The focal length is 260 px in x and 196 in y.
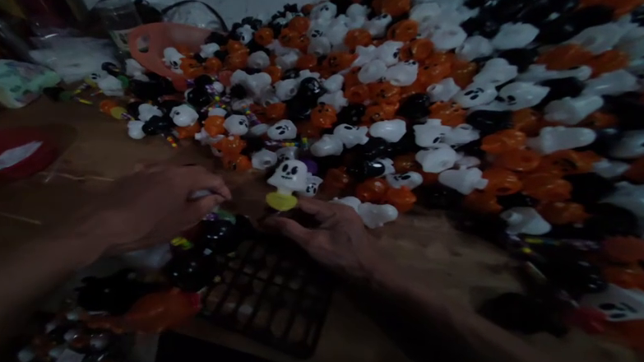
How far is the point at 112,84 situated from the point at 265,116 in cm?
35.3

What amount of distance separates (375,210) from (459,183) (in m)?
0.104

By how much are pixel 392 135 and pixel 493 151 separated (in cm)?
11.1

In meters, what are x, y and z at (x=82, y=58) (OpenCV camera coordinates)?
(-0.572, -0.395, 0.510)

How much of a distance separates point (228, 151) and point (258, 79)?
155 mm

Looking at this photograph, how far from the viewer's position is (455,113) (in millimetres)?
360

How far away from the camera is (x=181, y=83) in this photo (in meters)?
0.414

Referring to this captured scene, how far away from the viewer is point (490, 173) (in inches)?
13.91

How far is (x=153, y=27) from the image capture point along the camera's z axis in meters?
0.434

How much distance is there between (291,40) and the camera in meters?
0.459

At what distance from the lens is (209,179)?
0.208m

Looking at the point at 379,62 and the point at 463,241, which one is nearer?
the point at 463,241

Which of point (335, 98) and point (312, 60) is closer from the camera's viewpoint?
point (335, 98)

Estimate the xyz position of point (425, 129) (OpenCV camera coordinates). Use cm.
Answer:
(12.4, -8.6, 36.0)

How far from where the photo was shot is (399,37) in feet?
1.282

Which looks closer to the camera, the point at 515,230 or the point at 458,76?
the point at 515,230

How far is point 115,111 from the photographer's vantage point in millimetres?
421

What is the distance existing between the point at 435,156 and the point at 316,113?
16.3 centimetres

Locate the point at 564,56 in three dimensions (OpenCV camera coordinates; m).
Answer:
(0.273, -0.193, 0.370)

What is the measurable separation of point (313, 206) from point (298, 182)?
37 millimetres

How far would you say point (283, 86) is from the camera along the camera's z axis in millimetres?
385
